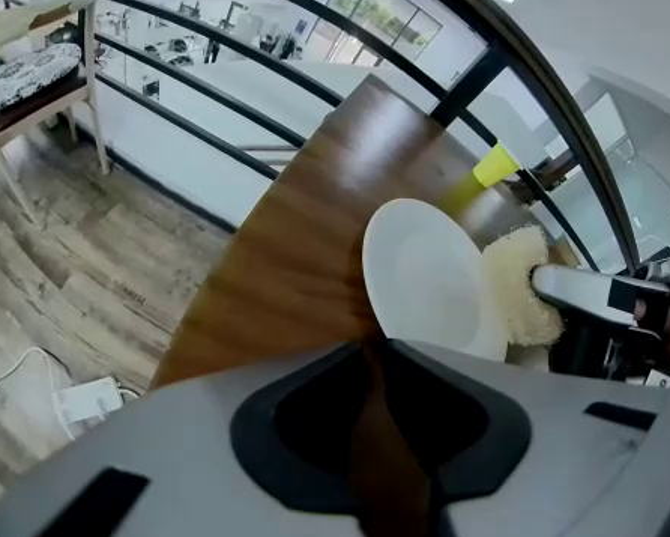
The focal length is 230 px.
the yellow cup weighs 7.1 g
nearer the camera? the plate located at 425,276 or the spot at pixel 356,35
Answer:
the plate located at 425,276
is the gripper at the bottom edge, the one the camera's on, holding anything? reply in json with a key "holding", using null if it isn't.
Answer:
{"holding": null}
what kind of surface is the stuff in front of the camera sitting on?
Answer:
it's a shiny brown wooden tabletop next to a dark metal railing.
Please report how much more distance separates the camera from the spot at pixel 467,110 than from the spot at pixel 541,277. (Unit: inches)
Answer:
~11.7 inches
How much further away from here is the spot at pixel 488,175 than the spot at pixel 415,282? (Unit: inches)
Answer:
~7.0 inches
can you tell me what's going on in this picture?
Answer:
a wrist or gripper camera looks down at a wooden table by a railing, where a pale sponge-like thing is up against a white plate with a yellow cup nearby.
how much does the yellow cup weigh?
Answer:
the yellow cup weighs 7.1 g.
